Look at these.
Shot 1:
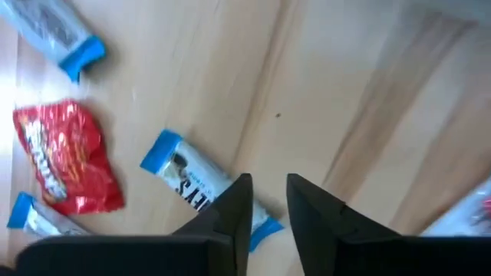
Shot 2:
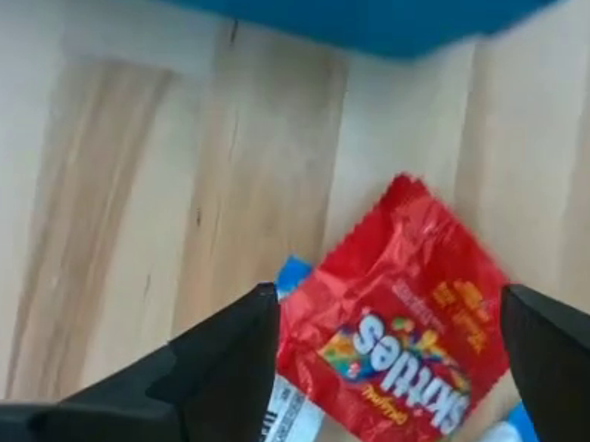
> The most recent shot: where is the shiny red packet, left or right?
Right
